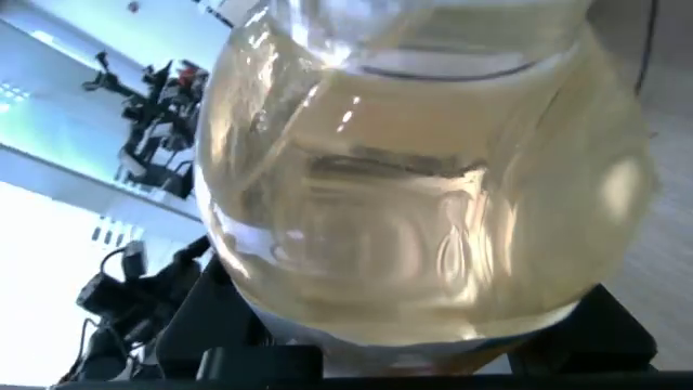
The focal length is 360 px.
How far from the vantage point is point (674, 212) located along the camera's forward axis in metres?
0.348

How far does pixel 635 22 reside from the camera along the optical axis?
0.476m

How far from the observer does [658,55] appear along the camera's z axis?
43.0cm

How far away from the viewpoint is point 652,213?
1.183ft

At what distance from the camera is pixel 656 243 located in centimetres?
34.8

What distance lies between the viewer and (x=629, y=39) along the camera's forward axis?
46.9 centimetres

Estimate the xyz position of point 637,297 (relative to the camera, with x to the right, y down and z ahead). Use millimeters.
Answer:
(283, 100, 340)

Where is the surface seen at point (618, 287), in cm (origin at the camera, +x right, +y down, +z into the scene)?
(27.6, 9.5, 35.4)

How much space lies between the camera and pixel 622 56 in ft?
1.523

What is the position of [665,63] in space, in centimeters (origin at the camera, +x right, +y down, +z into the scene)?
(38.3, -15.7, 42.1)

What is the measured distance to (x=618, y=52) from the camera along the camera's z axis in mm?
472

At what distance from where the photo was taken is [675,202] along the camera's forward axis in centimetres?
35.2
